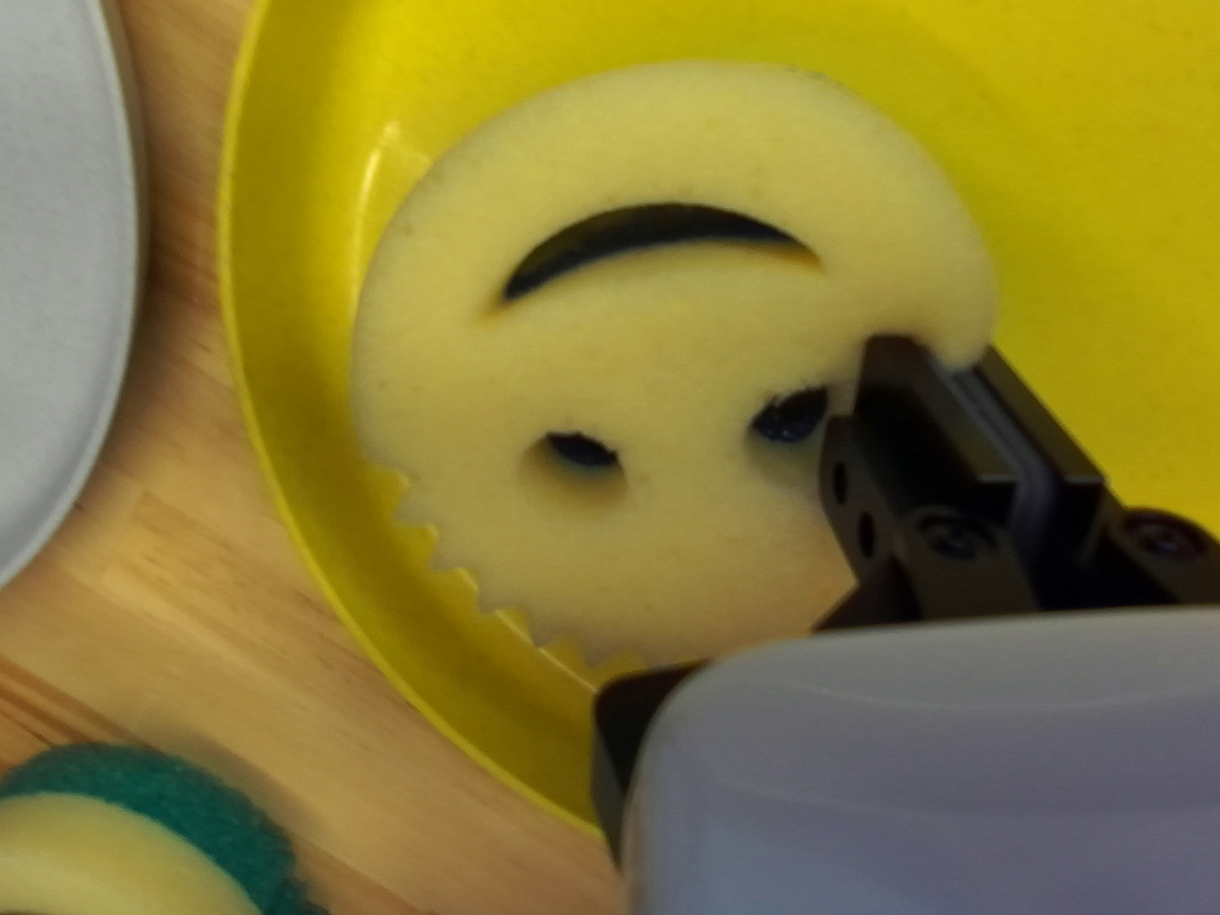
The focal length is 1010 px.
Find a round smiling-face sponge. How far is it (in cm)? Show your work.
Pixel: (672, 345)
Edges: (501, 616), (806, 71)
Size in pixels = √((806 - 501)² + (616 - 71)²) = 625 px
Real size ≈ 10.2 cm
Depth = focal length × real size / size in pixels = 1010 × 10.2 / 625 = 16.5 cm
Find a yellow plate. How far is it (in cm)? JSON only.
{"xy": [1206, 133], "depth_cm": 16.2}
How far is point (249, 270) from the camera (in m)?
0.184
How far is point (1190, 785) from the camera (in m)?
0.065
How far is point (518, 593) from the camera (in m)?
0.179
